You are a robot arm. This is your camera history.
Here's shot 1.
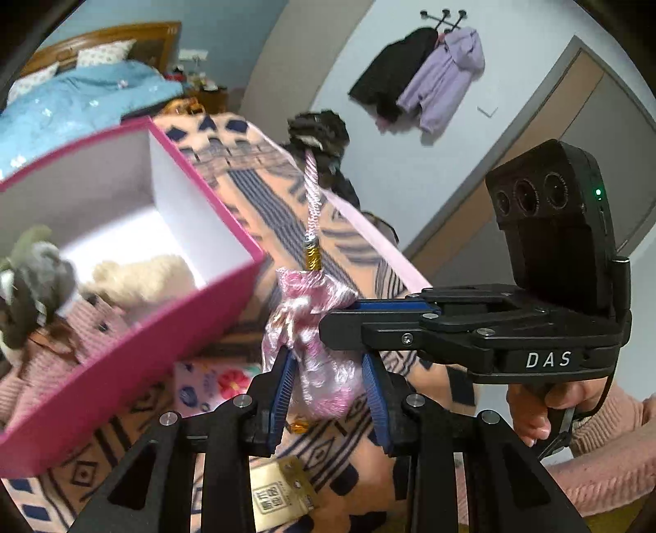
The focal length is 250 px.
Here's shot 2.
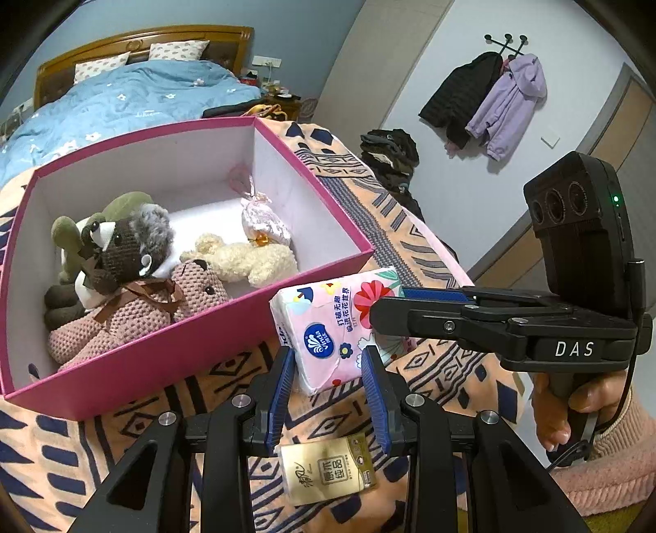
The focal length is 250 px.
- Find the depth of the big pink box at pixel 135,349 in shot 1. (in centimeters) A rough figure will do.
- 10 cm from the camera.
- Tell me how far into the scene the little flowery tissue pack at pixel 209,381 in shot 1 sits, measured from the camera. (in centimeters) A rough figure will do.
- Maybe 17 cm.
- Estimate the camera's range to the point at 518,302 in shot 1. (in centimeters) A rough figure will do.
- Roughly 11 cm from the viewpoint.
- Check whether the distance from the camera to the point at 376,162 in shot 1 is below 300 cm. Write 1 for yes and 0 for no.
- 1
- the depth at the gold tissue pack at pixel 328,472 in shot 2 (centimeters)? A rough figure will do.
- Close to 16 cm.
